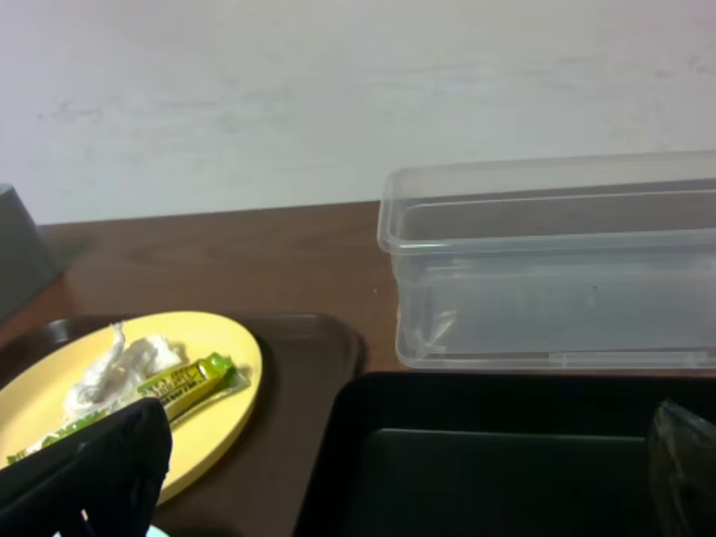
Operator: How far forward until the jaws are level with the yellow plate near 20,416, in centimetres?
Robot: 17.8cm from the fingertips.
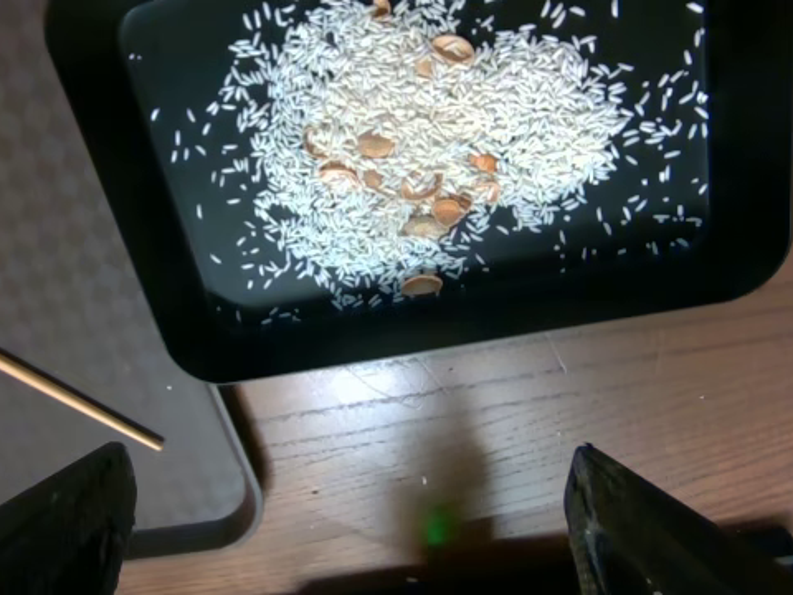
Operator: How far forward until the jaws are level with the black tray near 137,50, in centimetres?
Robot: 20.1cm from the fingertips.
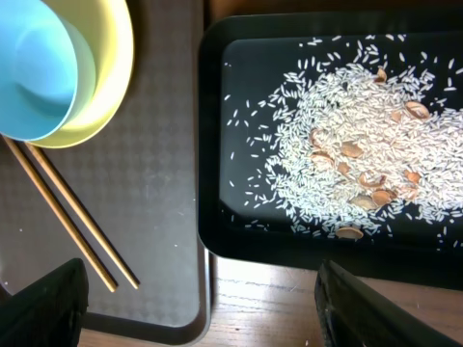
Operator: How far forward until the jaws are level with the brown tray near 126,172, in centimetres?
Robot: 20.9cm from the fingertips.
